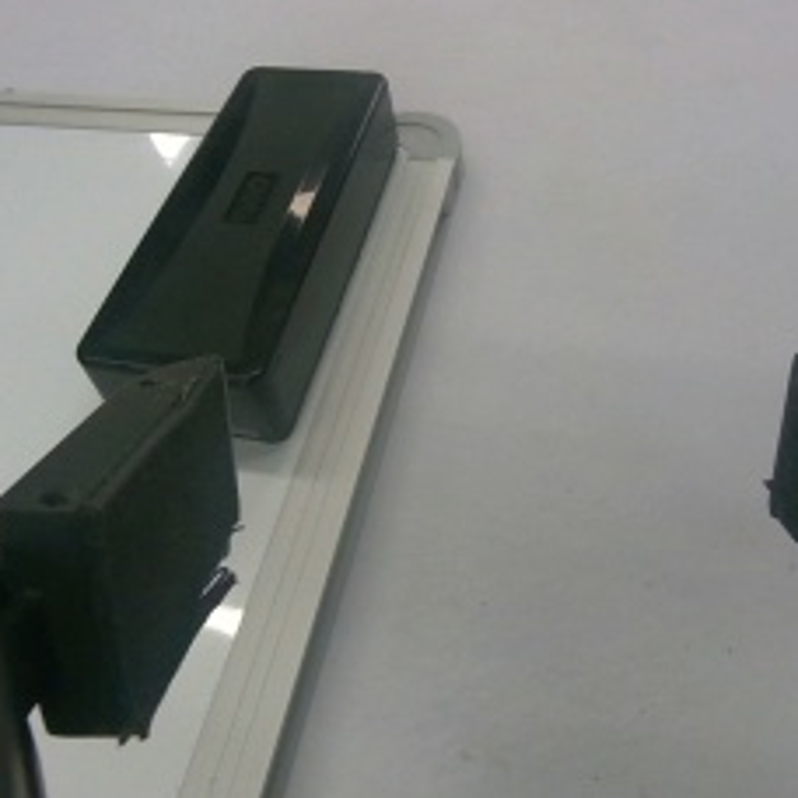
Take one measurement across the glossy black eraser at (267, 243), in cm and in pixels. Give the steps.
Physical size ≈ 5.6 cm
Edge pixels: (163, 204), (349, 274)
Size in pixels = √((349 − 163)² + (274 − 204)²) = 199 px
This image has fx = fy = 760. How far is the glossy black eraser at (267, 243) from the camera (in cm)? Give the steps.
Depth = focal length × physical size ÷ size in pixels = 760 × 5.6 ÷ 199 = 21.4 cm
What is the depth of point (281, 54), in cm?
32.5
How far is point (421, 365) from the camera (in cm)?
22.1
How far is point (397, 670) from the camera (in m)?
0.171
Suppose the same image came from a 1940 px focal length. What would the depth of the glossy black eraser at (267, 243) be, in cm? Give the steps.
Depth = focal length × physical size ÷ size in pixels = 1940 × 5.6 ÷ 199 = 54.6 cm
